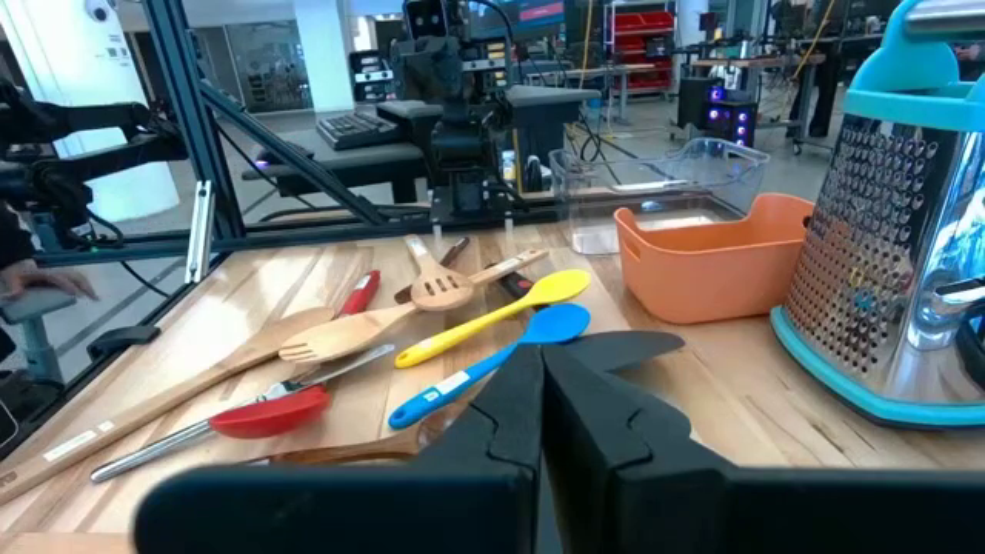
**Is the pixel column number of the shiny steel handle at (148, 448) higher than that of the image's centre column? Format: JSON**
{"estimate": "no"}

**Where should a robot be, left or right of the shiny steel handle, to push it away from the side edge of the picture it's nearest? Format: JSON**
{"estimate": "left"}

